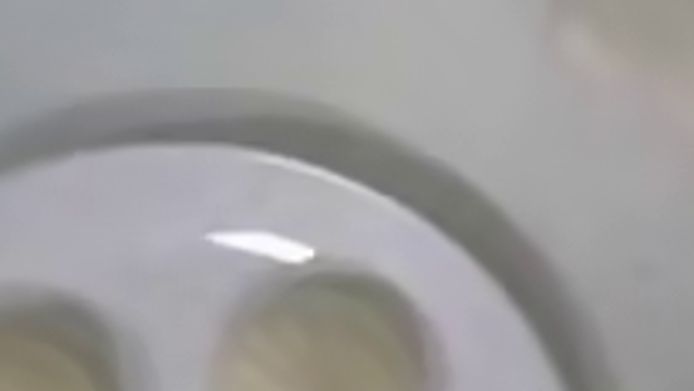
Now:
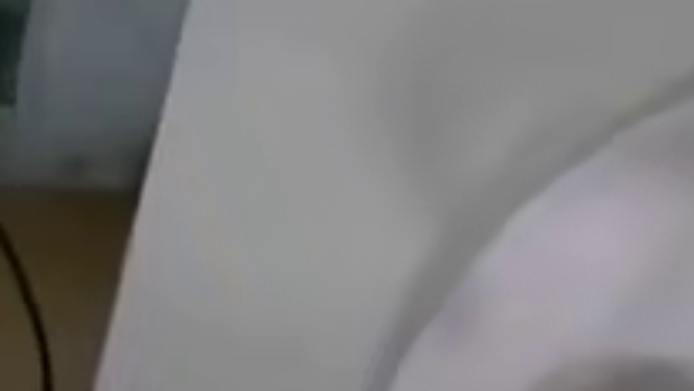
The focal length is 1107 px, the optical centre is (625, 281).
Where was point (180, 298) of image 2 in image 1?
out of view
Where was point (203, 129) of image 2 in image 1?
out of view
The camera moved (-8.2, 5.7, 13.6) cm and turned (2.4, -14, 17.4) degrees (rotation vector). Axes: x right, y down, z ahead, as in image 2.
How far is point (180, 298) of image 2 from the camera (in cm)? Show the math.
In image 1: out of view, so can't triangulate
Depth by eye ≈ 31.5 cm
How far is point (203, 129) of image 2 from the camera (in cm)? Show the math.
In image 1: out of view, so can't triangulate
Depth by eye ≈ 31.9 cm
